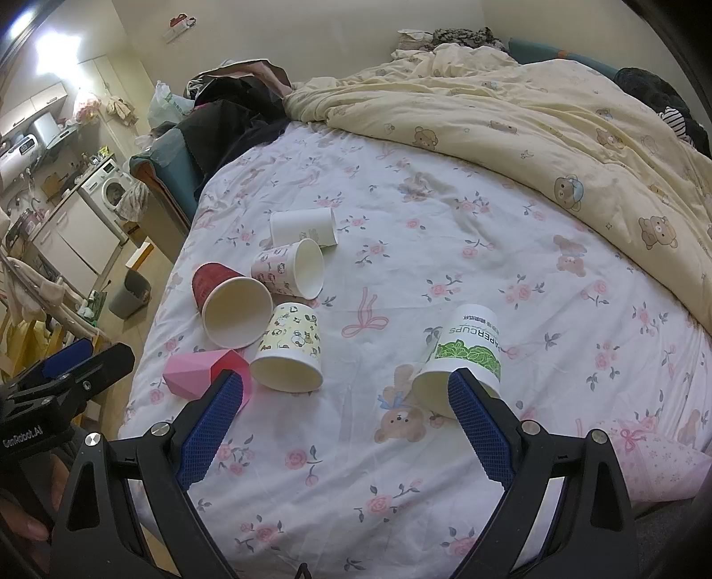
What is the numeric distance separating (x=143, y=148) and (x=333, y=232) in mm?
920

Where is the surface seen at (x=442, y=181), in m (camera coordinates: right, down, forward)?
(0.156, -0.184, 0.392)

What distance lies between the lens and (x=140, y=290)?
48.09 inches

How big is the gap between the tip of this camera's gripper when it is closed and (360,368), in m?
0.138

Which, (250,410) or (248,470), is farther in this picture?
(250,410)

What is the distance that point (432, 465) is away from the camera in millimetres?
179

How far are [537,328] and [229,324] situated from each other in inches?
13.01

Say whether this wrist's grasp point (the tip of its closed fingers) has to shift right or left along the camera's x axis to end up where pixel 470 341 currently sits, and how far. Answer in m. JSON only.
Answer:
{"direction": "right", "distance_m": 0.092}

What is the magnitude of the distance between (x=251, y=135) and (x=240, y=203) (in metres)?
0.539

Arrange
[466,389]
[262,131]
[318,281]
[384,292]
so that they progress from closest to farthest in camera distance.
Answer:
1. [466,389]
2. [384,292]
3. [318,281]
4. [262,131]

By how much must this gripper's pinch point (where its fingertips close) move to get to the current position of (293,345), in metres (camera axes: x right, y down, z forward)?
(-0.045, 0.006, 0.102)

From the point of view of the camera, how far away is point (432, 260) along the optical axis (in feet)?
1.047

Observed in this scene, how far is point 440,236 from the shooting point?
33.9cm

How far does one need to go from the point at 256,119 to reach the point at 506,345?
3.788ft

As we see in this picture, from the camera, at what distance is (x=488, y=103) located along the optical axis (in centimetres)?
42.4

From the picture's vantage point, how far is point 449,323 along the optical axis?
0.221 metres

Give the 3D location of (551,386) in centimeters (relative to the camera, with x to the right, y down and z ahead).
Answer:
(18.4, 8.0, 18.3)

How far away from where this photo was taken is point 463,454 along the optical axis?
0.575 feet

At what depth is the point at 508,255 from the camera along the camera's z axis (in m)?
0.284

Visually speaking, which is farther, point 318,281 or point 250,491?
point 318,281

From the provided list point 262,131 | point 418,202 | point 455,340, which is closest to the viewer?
point 455,340

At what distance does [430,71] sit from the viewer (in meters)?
0.808

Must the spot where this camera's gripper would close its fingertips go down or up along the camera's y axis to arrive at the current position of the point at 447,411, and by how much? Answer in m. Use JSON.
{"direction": "down", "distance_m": 0.057}

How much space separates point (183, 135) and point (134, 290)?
3.438 feet

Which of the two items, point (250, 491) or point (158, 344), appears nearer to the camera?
point (250, 491)

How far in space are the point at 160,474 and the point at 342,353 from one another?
233 mm

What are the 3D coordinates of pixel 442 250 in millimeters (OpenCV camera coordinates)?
(122, -57, 325)
